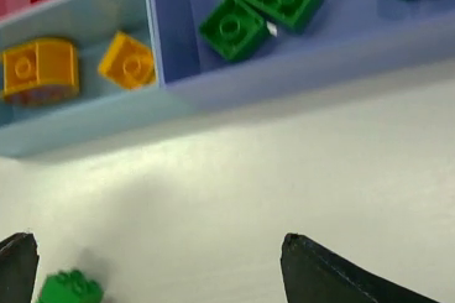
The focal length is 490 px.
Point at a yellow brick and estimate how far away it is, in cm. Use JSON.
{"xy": [129, 66], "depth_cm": 33.2}
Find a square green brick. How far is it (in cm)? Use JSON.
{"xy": [74, 296], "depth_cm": 32.6}
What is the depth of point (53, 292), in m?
0.333
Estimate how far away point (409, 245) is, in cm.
27.2
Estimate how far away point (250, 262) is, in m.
0.309
